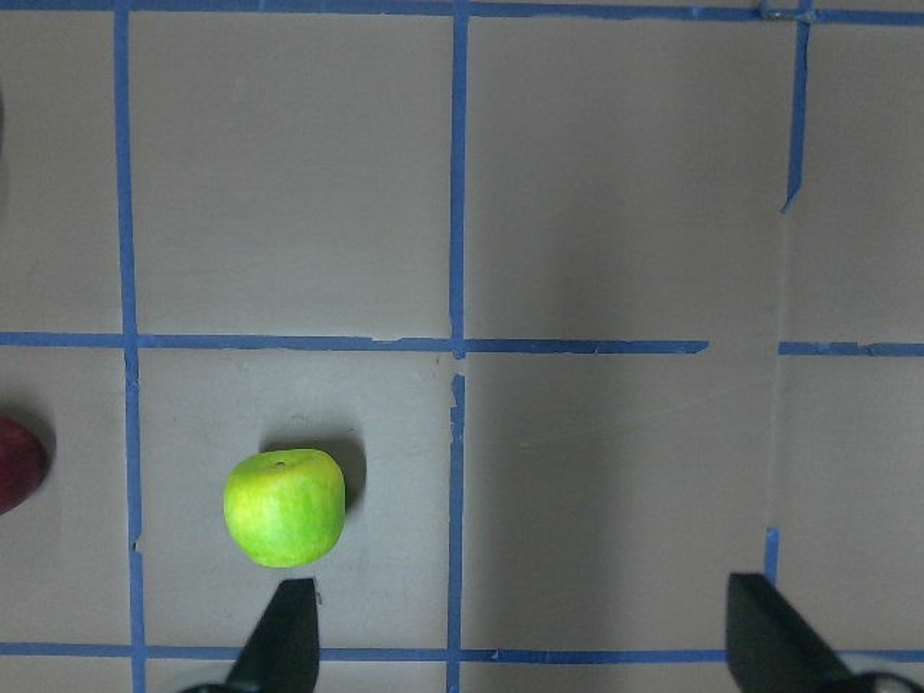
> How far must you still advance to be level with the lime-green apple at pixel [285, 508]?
Roughly 26.6 cm ahead of the tips.
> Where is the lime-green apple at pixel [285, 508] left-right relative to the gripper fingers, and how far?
Roughly 13.2 cm to the left.
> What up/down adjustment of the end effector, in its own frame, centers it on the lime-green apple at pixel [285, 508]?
Shift 7.7 cm down.
